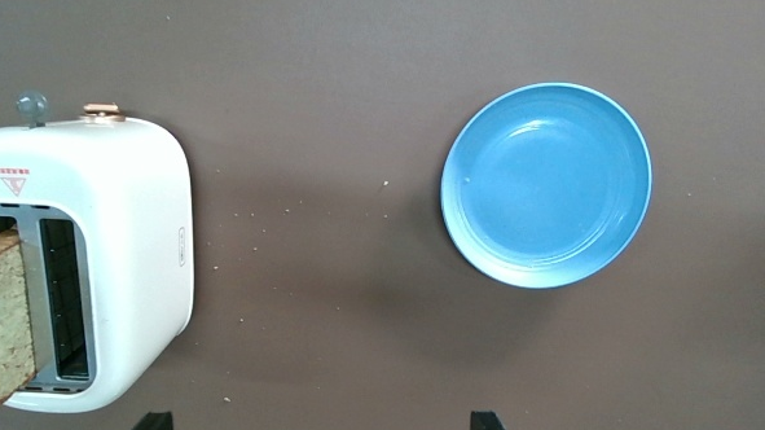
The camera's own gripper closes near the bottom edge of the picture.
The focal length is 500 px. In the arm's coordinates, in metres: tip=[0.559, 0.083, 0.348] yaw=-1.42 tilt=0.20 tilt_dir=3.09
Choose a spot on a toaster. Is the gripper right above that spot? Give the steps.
Toaster: at (119, 253)
Where the gripper would land: (358, 195)
Gap right in the picture ≈ -0.171 m
Gap up in the picture ≈ -0.007 m
Picture right, in the arm's axes = (cos(yaw), sin(yaw)) = (cos(-1.42), sin(-1.42)) = (0.150, -0.989)
Picture up, in the arm's axes = (-sin(yaw), cos(yaw)) = (0.989, 0.150)
Move = gap right · picture right + gap up · picture up = -0.171 · (0.150, -0.989) + (-0.007) · (0.989, 0.150) = (-0.033, 0.168) m
Target = tip + move = (0.559, 0.083) + (-0.033, 0.168) = (0.526, 0.251) m
Distance to move = √((-0.033)² + 0.168²) = 0.171 m
Lined up (within 0.02 m)? 0.171 ≥ 0.02, so no
